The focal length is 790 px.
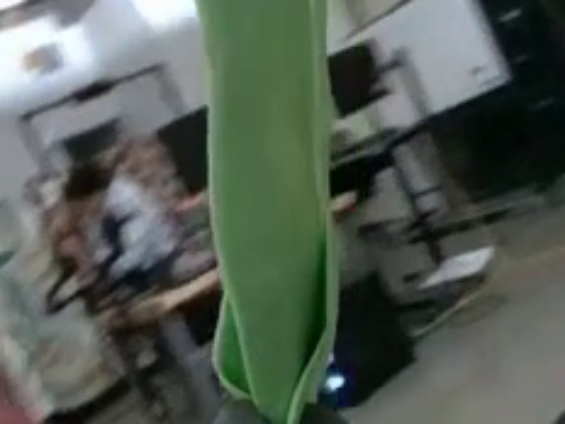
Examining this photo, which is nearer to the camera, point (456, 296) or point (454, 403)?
point (454, 403)

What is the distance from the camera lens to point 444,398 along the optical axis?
329.8 cm

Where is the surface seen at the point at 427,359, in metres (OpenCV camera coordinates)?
(0.697, 0.721, 3.863)

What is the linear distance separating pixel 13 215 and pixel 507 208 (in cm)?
321.0

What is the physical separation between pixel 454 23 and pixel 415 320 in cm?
178.8

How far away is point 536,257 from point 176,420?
228.5cm

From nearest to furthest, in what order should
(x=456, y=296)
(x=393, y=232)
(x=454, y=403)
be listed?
1. (x=454, y=403)
2. (x=456, y=296)
3. (x=393, y=232)

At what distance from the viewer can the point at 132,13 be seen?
16.001 feet

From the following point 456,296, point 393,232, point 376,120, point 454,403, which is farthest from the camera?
point 393,232

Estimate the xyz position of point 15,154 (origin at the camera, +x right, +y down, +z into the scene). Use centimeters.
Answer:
(-151.5, -32.4, 441.5)

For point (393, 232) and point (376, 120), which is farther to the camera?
point (393, 232)

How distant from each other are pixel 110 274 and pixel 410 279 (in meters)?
2.070

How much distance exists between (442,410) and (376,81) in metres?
2.015

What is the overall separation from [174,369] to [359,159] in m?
1.738

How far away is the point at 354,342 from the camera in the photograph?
3.703 m

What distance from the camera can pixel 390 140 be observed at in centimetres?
475.2

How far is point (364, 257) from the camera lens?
3.983m

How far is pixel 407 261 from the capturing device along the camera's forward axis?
5.174 metres

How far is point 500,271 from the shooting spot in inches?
187.88

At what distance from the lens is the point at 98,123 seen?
468.3 cm

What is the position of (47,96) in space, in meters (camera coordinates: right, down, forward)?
(-1.365, -0.665, 4.559)

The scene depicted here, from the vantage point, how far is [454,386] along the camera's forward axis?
11.183 ft
